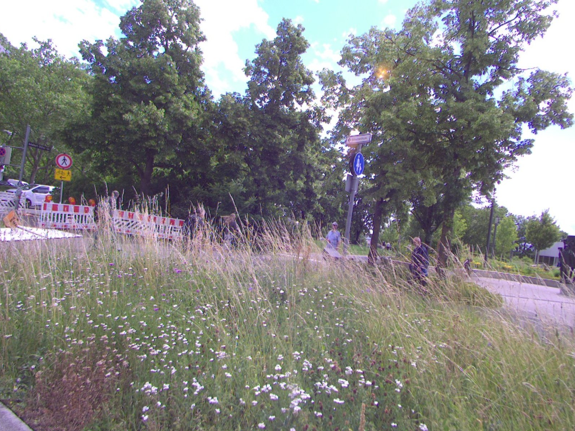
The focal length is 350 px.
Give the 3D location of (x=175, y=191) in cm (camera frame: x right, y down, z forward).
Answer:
(-644, -134, 2073)

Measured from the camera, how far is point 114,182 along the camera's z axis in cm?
2226

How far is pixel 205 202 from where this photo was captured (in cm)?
2001

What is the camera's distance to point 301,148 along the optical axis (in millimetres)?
19613

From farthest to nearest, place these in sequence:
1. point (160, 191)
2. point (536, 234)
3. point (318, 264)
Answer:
point (536, 234) → point (160, 191) → point (318, 264)

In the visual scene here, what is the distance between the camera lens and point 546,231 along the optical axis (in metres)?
29.9

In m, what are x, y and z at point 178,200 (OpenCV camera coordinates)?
(-6.02, -0.76, 20.00)

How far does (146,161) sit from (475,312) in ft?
65.2

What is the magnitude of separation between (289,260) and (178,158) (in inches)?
515

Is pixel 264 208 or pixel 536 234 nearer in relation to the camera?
pixel 264 208

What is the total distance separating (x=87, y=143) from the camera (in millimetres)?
16235

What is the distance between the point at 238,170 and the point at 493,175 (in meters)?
11.8

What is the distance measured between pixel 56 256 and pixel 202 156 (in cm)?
1308

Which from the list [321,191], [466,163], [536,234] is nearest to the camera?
[466,163]

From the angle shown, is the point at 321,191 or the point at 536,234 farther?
the point at 536,234

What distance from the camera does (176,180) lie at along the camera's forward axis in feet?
71.7

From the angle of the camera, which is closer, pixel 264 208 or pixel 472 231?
pixel 264 208

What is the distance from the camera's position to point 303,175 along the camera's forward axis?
60.2ft

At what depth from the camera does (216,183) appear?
18.6 meters

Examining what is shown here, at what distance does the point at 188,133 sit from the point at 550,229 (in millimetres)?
30539

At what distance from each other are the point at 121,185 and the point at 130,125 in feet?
12.6

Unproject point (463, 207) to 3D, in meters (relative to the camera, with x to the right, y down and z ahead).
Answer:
(5.92, -0.25, 11.71)

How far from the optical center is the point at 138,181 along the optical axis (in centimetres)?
2213
